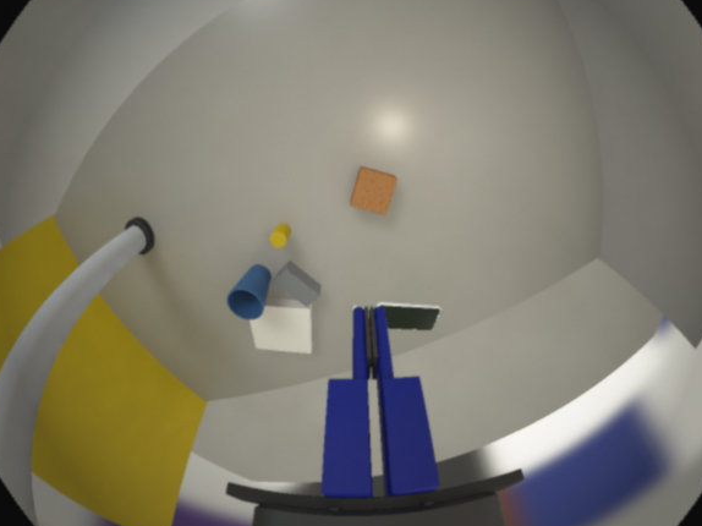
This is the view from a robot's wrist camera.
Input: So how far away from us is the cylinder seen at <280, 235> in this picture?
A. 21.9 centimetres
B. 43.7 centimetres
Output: B
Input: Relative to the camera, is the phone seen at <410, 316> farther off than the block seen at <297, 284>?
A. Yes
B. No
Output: A
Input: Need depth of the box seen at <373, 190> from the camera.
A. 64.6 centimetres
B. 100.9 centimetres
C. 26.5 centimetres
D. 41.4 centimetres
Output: D
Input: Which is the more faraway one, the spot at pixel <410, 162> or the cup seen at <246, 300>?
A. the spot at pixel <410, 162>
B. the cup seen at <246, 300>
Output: B
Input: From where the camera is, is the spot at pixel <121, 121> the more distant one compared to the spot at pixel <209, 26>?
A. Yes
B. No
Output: A
